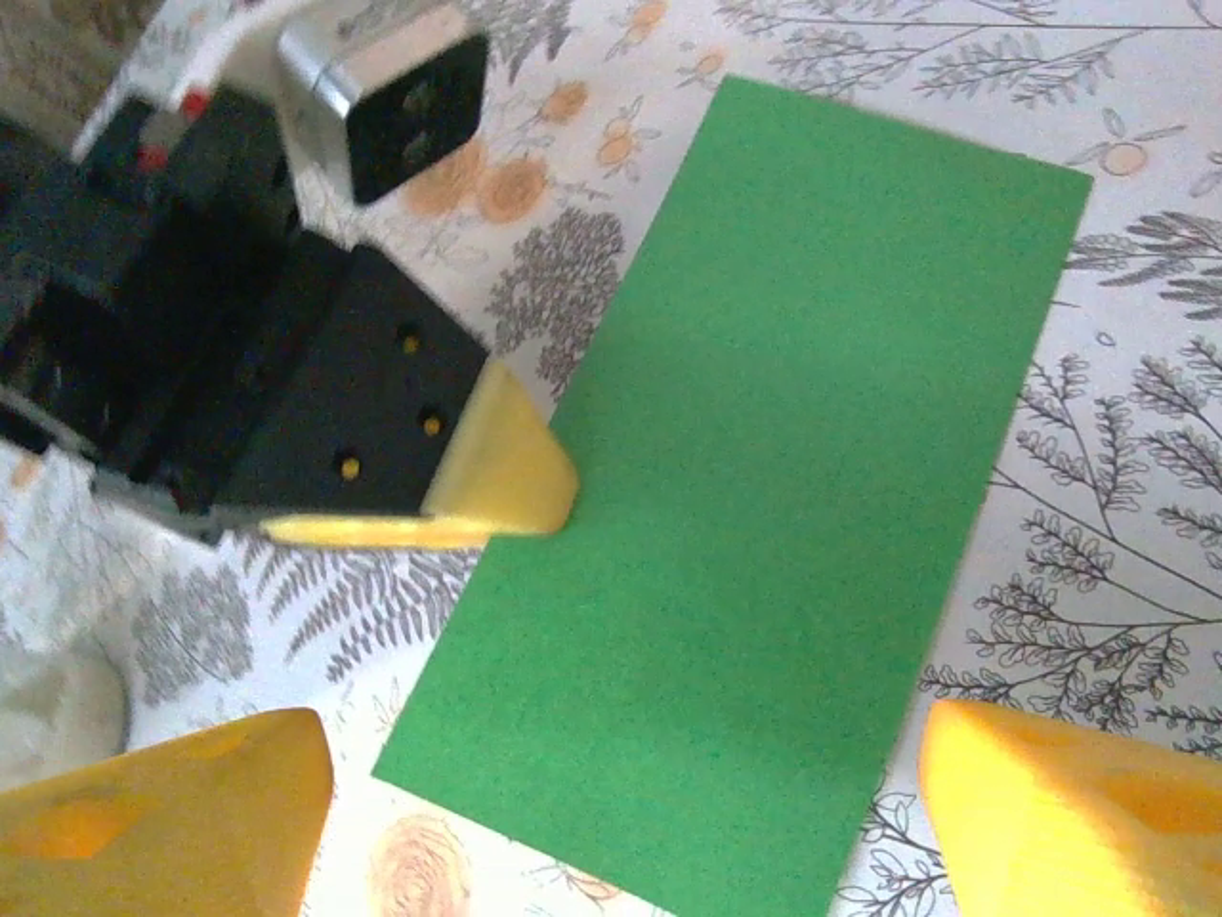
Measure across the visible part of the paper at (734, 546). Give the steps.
Actual size: about 19.9 cm
Endpoints: (586, 870), (924, 131)
Size in the image = sqrt((924 - 586)^2 + (870 - 131)^2) = 813 px
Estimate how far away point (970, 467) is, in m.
0.169
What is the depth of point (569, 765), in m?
0.162
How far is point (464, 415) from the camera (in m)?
0.145
